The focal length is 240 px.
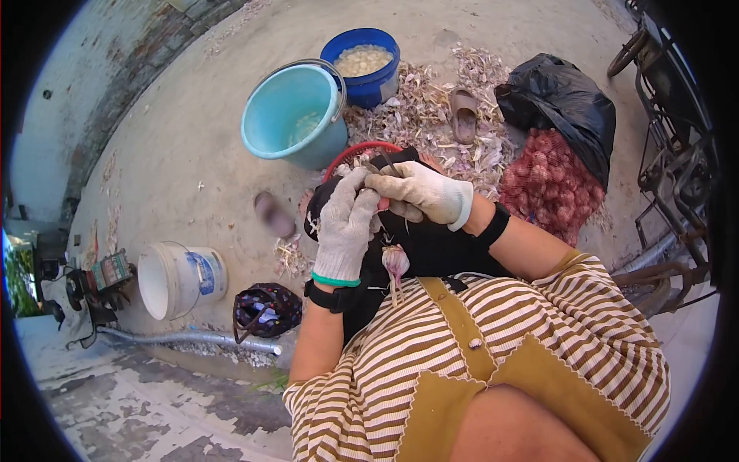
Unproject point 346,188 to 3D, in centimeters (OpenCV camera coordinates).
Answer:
(-2.1, -5.4, 27.5)

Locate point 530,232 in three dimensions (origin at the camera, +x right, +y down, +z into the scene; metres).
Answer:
(0.214, -0.003, 0.252)

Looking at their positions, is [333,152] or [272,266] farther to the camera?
[272,266]

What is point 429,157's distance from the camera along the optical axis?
2.514 feet

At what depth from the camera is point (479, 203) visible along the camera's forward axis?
0.866 ft

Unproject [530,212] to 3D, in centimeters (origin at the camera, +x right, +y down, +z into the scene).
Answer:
(56.7, -7.3, 66.1)

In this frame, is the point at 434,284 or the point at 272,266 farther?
the point at 272,266

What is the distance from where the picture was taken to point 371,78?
1.938 feet

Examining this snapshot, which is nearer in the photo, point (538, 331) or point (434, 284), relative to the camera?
point (538, 331)

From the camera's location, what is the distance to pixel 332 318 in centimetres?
29.4

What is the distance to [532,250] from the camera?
9.93 inches

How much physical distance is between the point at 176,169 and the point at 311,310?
52.49 inches

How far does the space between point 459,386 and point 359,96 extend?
0.863 m

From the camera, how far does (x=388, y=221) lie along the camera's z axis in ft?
1.416

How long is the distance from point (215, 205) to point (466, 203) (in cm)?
109.6

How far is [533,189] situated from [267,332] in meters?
1.027

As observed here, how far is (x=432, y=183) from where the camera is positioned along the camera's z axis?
0.880 ft

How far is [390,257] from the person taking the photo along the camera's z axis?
0.400 m

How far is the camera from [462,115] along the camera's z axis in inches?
28.93

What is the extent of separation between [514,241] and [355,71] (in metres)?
0.745

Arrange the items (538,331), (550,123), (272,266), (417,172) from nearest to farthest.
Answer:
1. (538,331)
2. (417,172)
3. (550,123)
4. (272,266)

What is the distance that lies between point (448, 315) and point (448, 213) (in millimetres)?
124

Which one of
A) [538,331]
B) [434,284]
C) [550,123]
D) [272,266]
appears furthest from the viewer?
[272,266]
